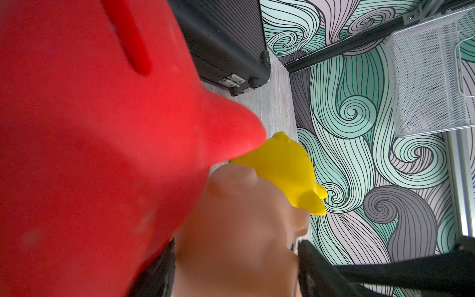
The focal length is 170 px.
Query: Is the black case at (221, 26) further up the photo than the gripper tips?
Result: Yes.
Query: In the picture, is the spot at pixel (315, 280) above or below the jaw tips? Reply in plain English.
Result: The spot at pixel (315, 280) appears below the jaw tips in the picture.
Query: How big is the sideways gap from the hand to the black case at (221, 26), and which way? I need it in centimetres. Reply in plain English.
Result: Measured left/right from the fingertips, the black case at (221, 26) sits 1.1 centimetres left.
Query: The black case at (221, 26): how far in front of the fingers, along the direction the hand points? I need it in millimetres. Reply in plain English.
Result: Projected onto the approach axis, the distance from the fingertips to the black case at (221, 26) comes to 121 millimetres.
